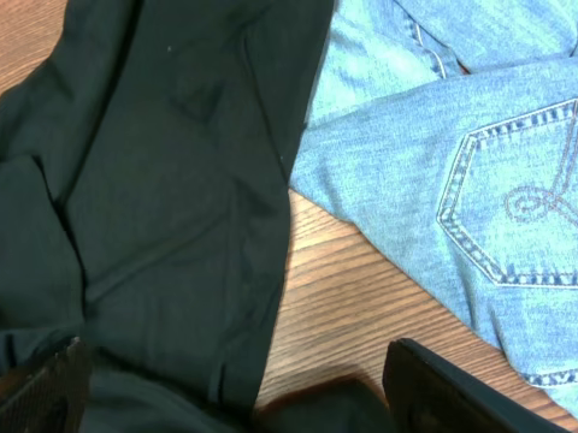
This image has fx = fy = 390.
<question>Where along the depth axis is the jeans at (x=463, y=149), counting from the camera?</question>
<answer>Roughly 0.279 m.</answer>
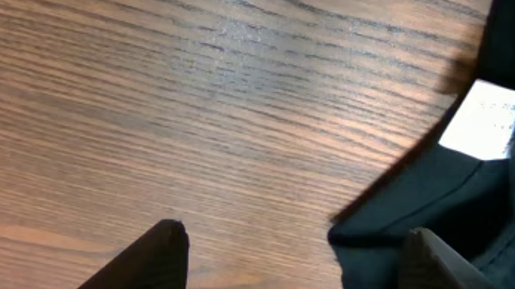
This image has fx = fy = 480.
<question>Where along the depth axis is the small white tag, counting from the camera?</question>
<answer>Roughly 0.145 m.</answer>
